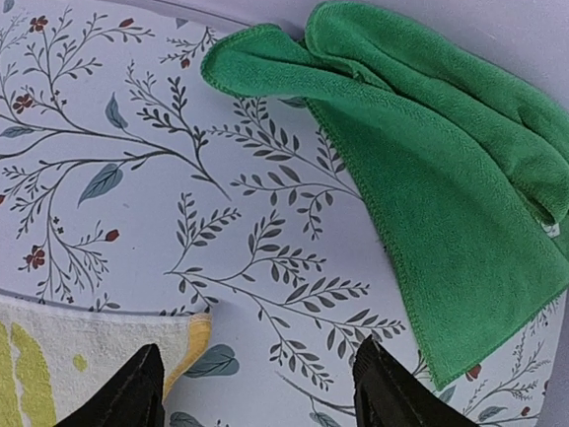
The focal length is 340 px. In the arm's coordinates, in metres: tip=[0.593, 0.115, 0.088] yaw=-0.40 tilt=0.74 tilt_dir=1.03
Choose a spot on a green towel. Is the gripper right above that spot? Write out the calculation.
Green towel: at (454, 148)
Going straight down, the gripper lands at: (241, 329)
Gap right in the picture ≈ 0.128 m
Gap up in the picture ≈ 0.095 m
Picture right, in the arm's axes = (cos(yaw), sin(yaw)) = (cos(-0.40), sin(-0.40)) = (0.921, -0.389)
Picture up, in the arm's axes = (-sin(yaw), cos(yaw)) = (0.389, 0.921)
Move = gap right × picture right + gap up × picture up = 0.128 × (0.921, -0.389) + 0.095 × (0.389, 0.921) = (0.155, 0.038) m
Goal = tip + move = (0.593, 0.115) + (0.155, 0.038) = (0.748, 0.153) m
Distance to move = √(0.155² + 0.038²) = 0.160 m
Lined up (within 0.02 m)? 0.160 ≥ 0.02, so no
